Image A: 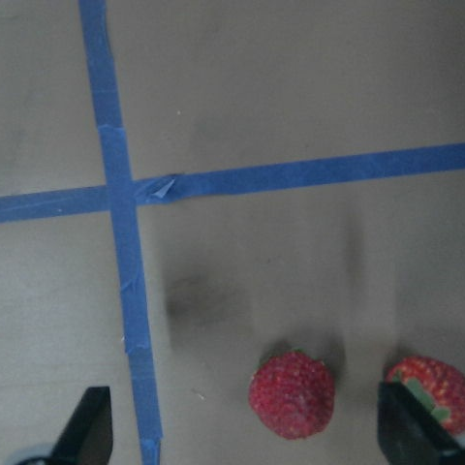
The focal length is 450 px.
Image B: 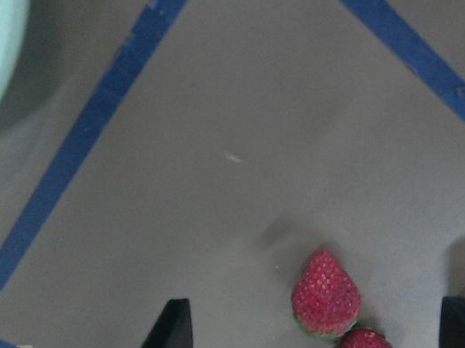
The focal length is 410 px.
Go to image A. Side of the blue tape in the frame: left.
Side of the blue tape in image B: left.
